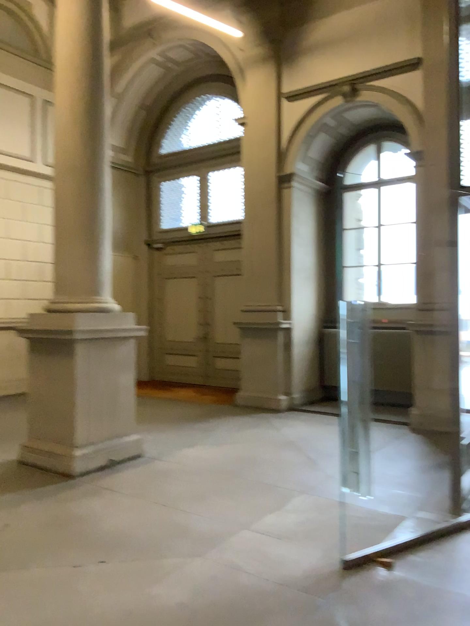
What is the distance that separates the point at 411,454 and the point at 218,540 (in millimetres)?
2445

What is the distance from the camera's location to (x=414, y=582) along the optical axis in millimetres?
2836

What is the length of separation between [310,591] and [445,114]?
3237 millimetres

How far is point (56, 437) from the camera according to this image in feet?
15.7

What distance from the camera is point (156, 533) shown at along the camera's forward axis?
3.43 metres

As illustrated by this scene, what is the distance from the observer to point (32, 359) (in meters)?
5.00

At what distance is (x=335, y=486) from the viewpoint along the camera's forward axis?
4359 millimetres

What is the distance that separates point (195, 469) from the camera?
15.4ft

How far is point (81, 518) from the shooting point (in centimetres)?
368

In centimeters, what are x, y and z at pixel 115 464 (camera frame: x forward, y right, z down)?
(487, -112, 142)

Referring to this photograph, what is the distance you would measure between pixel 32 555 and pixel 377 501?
7.93 ft

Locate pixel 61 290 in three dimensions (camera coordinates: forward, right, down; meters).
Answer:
(4.95, -1.65, -0.19)

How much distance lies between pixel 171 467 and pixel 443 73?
12.7 ft

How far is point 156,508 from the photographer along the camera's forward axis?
384 cm

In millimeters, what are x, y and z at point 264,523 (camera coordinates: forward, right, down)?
(3580, 193, 1447)

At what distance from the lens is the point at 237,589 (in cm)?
277
